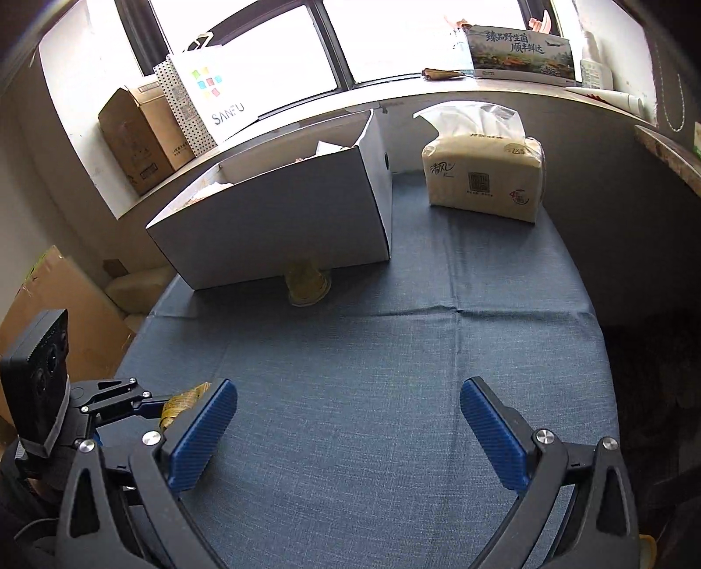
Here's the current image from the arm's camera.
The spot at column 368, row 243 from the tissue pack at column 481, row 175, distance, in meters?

0.146 meters.

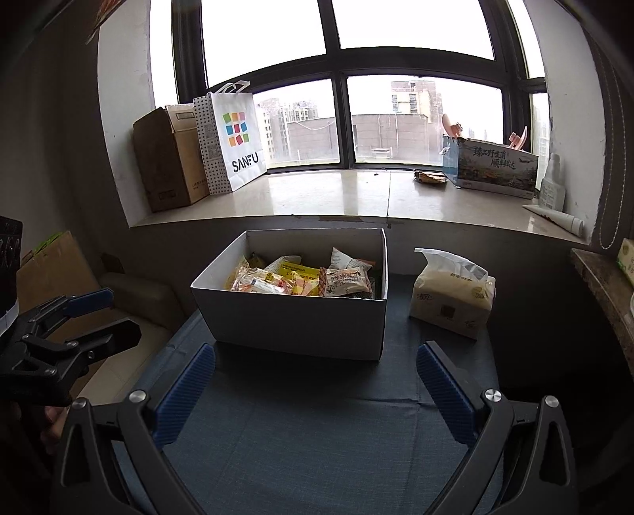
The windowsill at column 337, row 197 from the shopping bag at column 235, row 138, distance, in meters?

0.536 meters.

